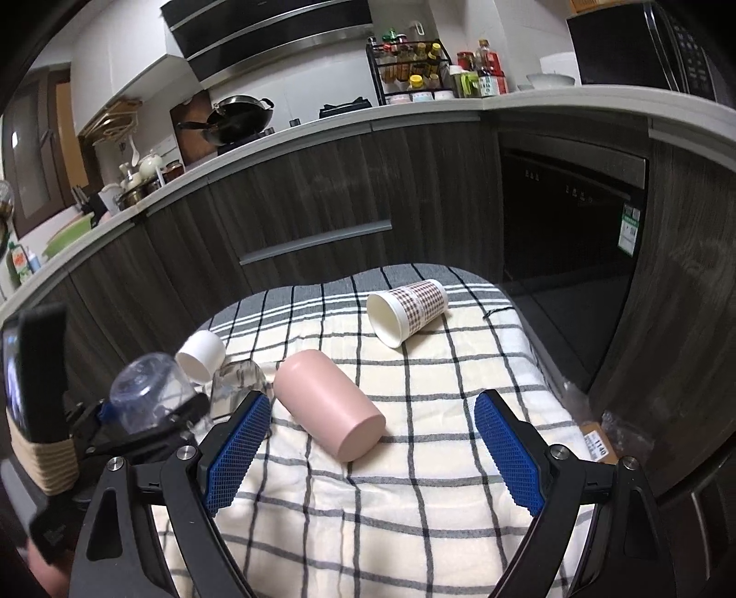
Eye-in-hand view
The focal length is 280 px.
point (x=397, y=463) z-depth (centimetres) = 23.7
distance from point (x=332, y=319) to point (x=339, y=77) (centimetres) = 129.6
point (x=339, y=77) depth from viewpoint (centimetres) = 101.1
nearest pick (point (x=547, y=146), point (x=313, y=491)) = point (x=313, y=491)
camera range to point (x=332, y=319) (centimetres) = 44.5
shallower of point (x=479, y=225) and point (x=564, y=462) = point (x=564, y=462)
